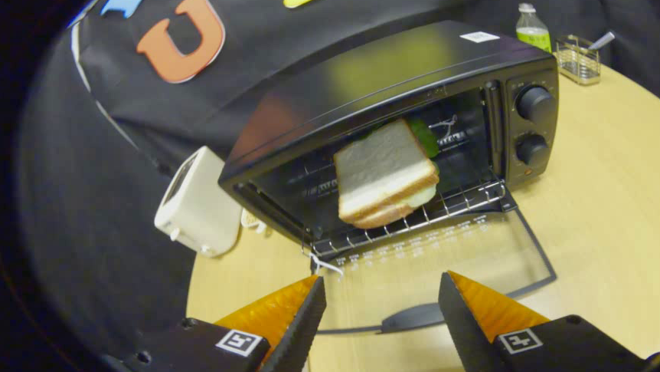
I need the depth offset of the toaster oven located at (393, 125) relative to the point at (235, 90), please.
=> -35.9 cm.
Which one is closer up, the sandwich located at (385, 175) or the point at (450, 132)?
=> The sandwich located at (385, 175), by the look of it.
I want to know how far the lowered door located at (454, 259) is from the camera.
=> Approximately 24.7 cm.
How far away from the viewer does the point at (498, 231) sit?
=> 23.6 cm from the camera.
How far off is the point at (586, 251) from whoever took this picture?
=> Estimated at 14.7 cm.
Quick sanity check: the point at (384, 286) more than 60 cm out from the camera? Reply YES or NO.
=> NO
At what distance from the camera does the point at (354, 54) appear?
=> The camera is 30.2 cm from the point at (354, 54).
